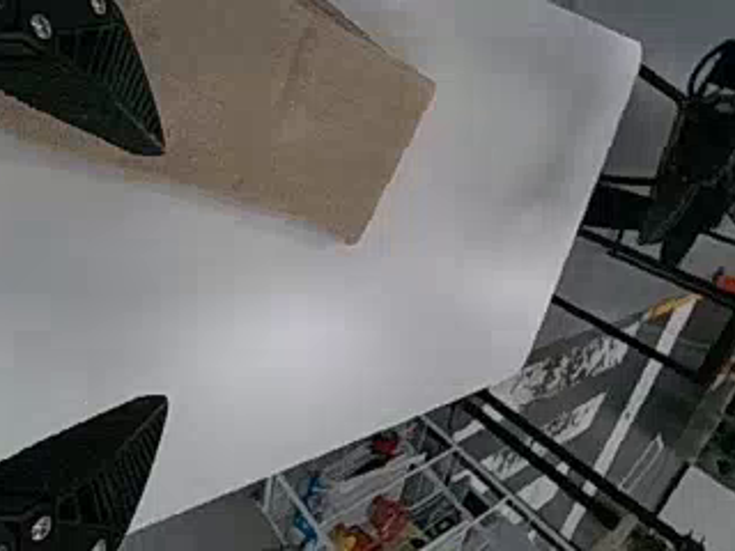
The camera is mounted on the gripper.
<question>I want the one farther from the camera, the spot at pixel (129, 196) or the spot at pixel (655, 451).</question>
<answer>the spot at pixel (655, 451)</answer>
<question>Along the viewing direction, how far away is the spot at pixel (182, 113)?</question>
<answer>13.6 in</answer>
<question>How far do you reckon the spot at pixel (182, 113) is from the spot at pixel (655, 451)?</question>
<answer>350.0 in</answer>
<question>Guess how far the spot at pixel (699, 35) is from the lens.</question>
<answer>100.9 in</answer>
<question>Which is further off, the spot at pixel (246, 51) or the spot at pixel (290, 393)?</question>
<answer>the spot at pixel (290, 393)</answer>
